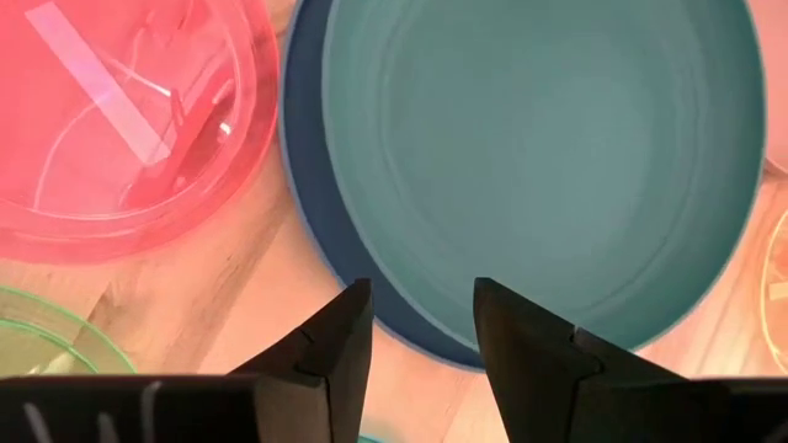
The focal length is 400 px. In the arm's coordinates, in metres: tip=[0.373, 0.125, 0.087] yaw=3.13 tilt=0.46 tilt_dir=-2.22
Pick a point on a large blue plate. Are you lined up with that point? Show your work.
Large blue plate: pixel (323, 234)
Where the gripper would land: (386, 273)
Error right in the image ≈ -0.020 m
Error up in the image ≈ 0.014 m
Image right, in the arm's axes = (cos(yaw), sin(yaw)) = (cos(3.13), sin(3.13)) = (-1.000, 0.012)
Image up, in the arm's axes = (-sin(yaw), cos(yaw)) = (-0.012, -1.000)
Move = error right · image right + error up · image up = -0.020 · (-1.000, 0.012) + 0.014 · (-0.012, -1.000) = (0.020, -0.014) m
Goal = tip + move = (0.373, 0.125) + (0.020, -0.014) = (0.393, 0.111) m
Length of the move = √(0.020² + (-0.014)²) = 0.024 m
Lined up (within 0.02 m)? 0.024 ≥ 0.02, so no
